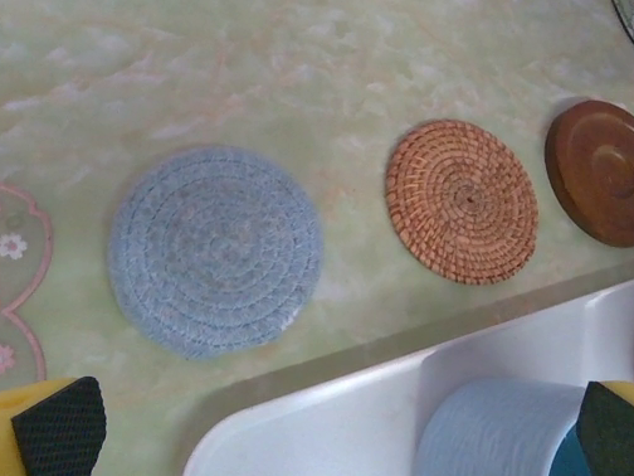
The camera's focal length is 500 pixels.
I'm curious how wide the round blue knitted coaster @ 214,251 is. ~10.3 cm.
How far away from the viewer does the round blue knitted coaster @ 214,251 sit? ~24.5 cm.
